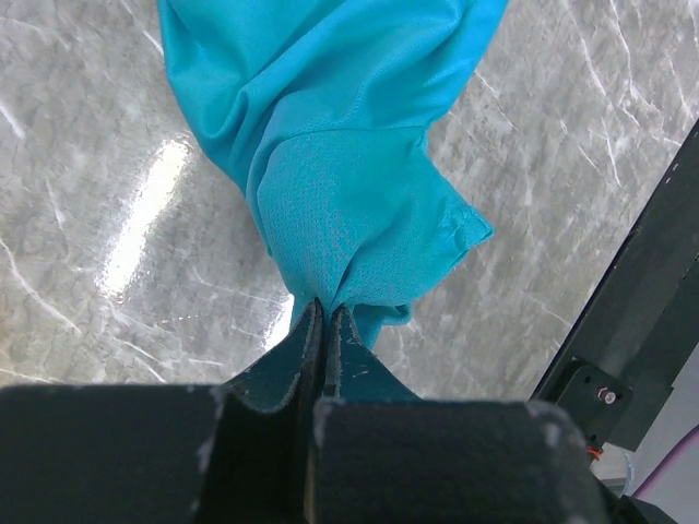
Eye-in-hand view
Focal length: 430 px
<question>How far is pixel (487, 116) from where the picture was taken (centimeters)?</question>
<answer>26.5</answer>
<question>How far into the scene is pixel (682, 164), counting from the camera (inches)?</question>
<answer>12.3</answer>
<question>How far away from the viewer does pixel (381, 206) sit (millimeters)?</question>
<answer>167</answer>
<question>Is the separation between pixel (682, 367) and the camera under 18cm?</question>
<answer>No.</answer>
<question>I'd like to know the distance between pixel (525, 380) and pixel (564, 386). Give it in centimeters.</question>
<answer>3.2</answer>
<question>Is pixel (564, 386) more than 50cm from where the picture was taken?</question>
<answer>No.</answer>
